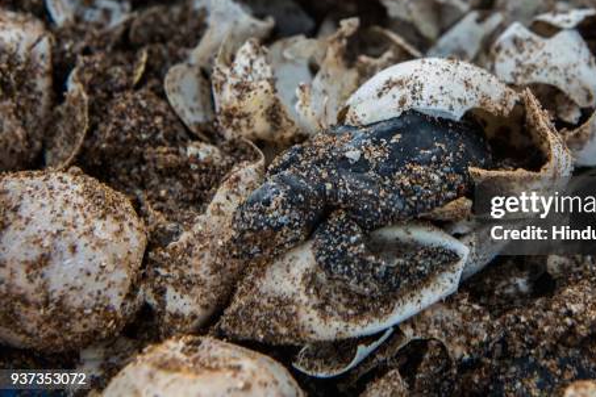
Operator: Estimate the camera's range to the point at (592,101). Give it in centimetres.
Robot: Depth: 24.1 centimetres.
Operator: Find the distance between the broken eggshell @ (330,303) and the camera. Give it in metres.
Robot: 0.212 metres.
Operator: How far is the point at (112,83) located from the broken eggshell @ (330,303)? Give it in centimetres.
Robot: Roughly 6.6 centimetres.
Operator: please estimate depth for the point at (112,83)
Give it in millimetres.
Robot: 249 millimetres or so.
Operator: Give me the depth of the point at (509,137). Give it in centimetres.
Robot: The depth is 23.2 centimetres.
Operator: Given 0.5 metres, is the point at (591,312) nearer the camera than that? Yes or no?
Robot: Yes.
